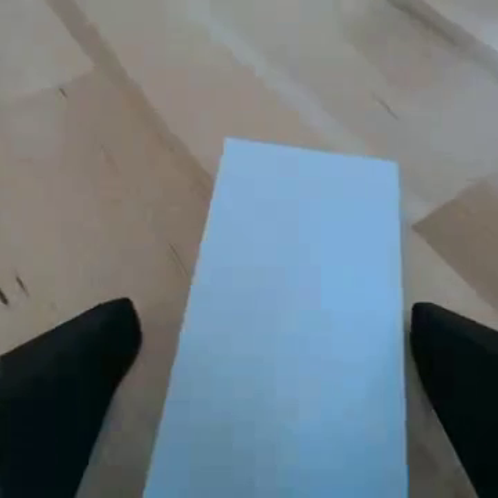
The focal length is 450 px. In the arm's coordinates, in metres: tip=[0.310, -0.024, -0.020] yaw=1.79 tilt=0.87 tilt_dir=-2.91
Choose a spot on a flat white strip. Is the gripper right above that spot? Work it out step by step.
Flat white strip: at (302, 278)
Spot straight below the gripper: (274, 323)
Offset right in the image: about 0.006 m
Offset up in the image: about 0.007 m
Image right, in the arm's axes = (cos(yaw), sin(yaw)) = (cos(1.79), sin(1.79)) = (-0.217, 0.976)
Image up, in the arm's axes = (-sin(yaw), cos(yaw)) = (-0.976, -0.217)
Move = offset right * image right + offset up * image up = 0.006 * (-0.217, 0.976) + 0.007 * (-0.976, -0.217) = (-0.008, 0.004) m
Target = tip + move = (0.310, -0.024) + (-0.008, 0.004) = (0.302, -0.020) m
Length of the move = sqrt((-0.008)^2 + 0.004^2) = 0.009 m
Lined up (within 0.02 m)? 0.009 < 0.02, so yes
